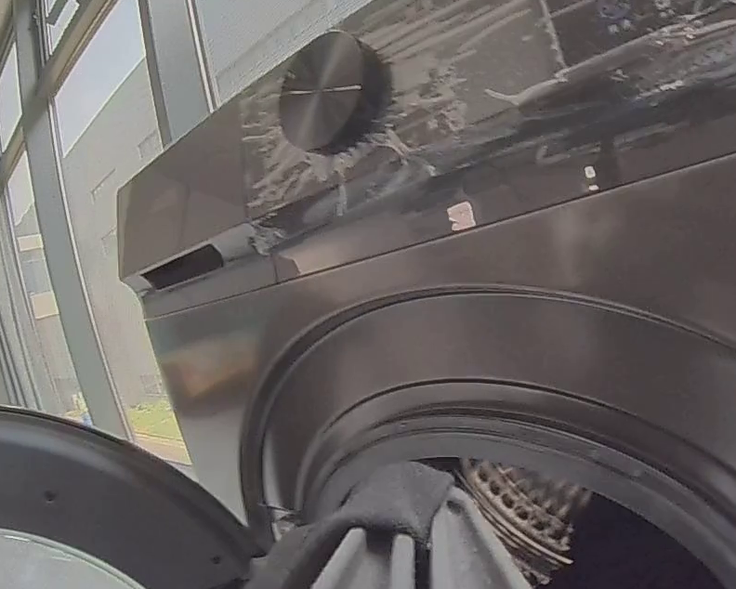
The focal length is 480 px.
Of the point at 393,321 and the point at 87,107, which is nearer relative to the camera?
the point at 393,321

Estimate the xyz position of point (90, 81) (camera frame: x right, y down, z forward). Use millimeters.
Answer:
(-1241, -898, 1844)

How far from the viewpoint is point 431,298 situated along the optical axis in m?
0.218

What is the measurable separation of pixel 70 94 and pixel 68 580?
241.2 centimetres

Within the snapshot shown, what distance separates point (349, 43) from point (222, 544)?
34.3 centimetres

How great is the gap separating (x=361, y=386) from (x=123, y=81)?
6.207 feet

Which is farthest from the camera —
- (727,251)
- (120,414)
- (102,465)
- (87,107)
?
(120,414)

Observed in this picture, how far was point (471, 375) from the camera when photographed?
0.221 meters

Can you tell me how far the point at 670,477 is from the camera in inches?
6.92

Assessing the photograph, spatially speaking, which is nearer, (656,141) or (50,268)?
(656,141)

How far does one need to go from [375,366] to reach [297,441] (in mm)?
101

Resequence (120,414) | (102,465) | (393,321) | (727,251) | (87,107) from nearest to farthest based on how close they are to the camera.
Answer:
1. (727,251)
2. (393,321)
3. (102,465)
4. (87,107)
5. (120,414)

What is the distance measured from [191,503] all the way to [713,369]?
338 millimetres

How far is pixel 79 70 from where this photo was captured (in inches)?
75.61

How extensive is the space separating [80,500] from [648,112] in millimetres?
392

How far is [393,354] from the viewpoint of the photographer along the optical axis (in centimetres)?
24.4

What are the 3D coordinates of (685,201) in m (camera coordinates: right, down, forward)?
(0.107, -0.029, 0.141)

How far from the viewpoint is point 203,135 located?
0.303 meters

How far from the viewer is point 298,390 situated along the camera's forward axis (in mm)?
300

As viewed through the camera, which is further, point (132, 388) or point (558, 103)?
point (132, 388)

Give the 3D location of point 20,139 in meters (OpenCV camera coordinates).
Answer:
(-2.146, -0.877, 2.517)

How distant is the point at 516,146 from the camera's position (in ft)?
0.551

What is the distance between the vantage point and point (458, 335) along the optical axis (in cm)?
21.7
